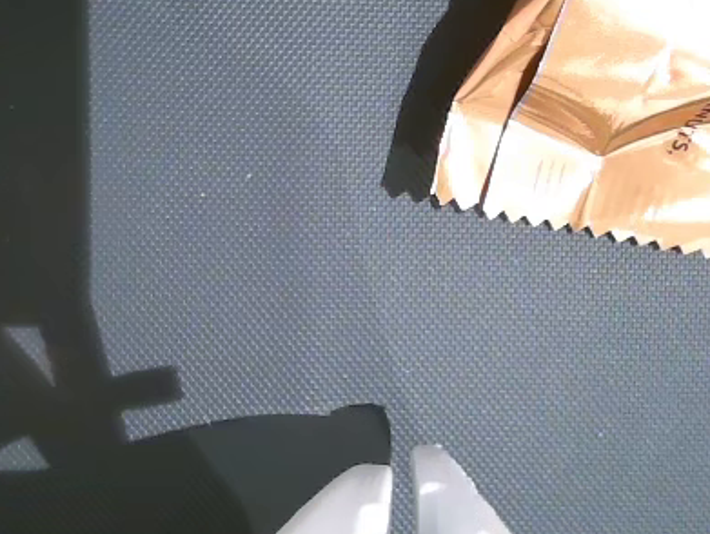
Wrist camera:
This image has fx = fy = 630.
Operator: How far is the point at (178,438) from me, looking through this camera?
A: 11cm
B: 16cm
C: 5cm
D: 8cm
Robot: A
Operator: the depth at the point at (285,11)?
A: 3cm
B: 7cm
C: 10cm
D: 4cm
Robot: C
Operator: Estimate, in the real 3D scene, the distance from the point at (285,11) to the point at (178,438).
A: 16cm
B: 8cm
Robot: B
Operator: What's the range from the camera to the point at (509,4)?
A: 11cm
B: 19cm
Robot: A
